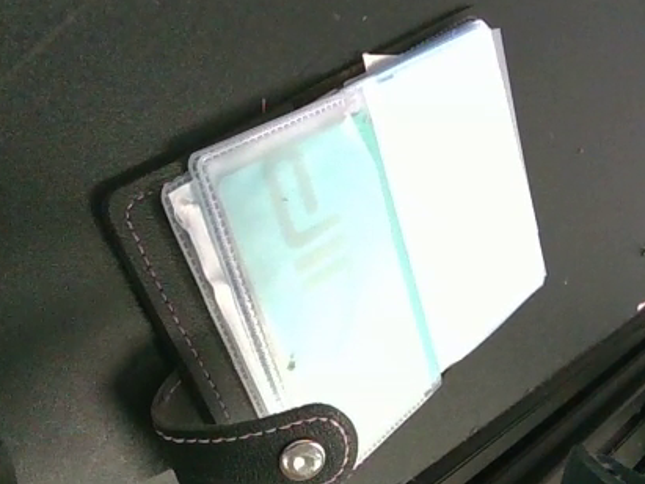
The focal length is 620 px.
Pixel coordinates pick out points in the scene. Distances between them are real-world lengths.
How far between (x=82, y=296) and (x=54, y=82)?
0.139 feet

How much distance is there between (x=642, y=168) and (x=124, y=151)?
29.9 centimetres

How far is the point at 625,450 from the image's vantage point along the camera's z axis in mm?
324

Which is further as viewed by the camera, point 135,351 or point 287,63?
point 287,63

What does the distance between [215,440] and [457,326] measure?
0.10 m

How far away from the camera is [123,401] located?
128 mm

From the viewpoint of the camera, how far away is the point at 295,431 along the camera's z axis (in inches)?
4.75

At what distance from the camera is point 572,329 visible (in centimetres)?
28.2

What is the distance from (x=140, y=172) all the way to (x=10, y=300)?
0.125 ft

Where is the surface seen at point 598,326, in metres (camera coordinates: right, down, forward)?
(0.133, 0.041, 0.302)

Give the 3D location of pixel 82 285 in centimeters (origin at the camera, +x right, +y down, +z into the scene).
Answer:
(-4.9, 0.9, 12.2)

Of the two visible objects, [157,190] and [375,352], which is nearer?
[157,190]

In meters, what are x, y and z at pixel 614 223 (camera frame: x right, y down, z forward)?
(0.144, -0.009, 0.314)

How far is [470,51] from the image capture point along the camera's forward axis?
0.653ft

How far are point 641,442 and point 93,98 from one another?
0.34m

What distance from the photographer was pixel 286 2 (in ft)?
0.53

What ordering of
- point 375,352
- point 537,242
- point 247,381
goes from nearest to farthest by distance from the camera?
point 247,381
point 375,352
point 537,242

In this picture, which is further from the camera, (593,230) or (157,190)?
(593,230)

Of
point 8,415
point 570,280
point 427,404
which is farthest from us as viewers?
point 570,280

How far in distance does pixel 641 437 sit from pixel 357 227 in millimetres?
265

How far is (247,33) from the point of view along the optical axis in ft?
0.50

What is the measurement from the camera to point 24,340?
0.11 meters

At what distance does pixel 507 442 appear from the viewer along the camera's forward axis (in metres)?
0.28
